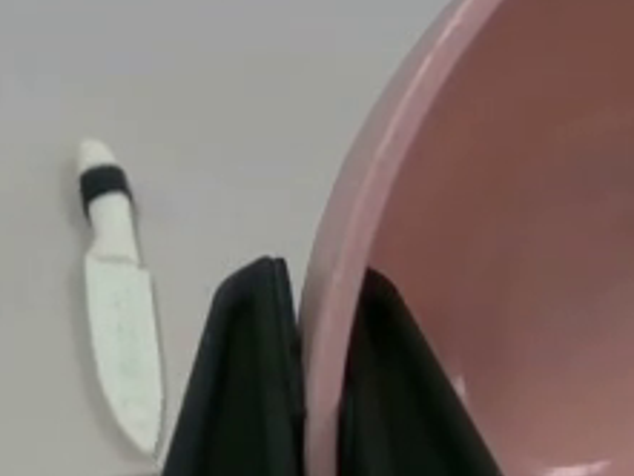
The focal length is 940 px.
Query: Find out if the small white utensil at <121, 339> is farther than 20 cm from the camera
Write 1 for yes and 0 for no.
Result: 1
Query: Find out if pixel <32, 468> is farther than 20 cm from the camera
Write 1 for yes and 0 for no.
Result: 1
Query: Find out if pixel <388, 38> is farther than 100 cm from the camera
Write 1 for yes and 0 for no.
Result: 0
Query: Find out if pixel <380, 440> is farther than 18 cm from the camera
Write 1 for yes and 0 for no.
Result: 0
